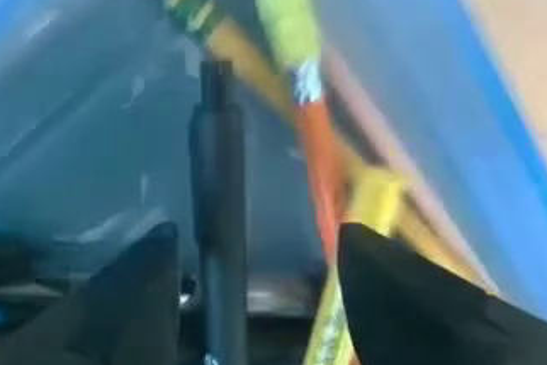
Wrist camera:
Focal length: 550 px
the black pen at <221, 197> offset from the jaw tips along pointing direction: 0.011 metres.
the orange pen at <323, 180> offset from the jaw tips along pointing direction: 0.020 metres.
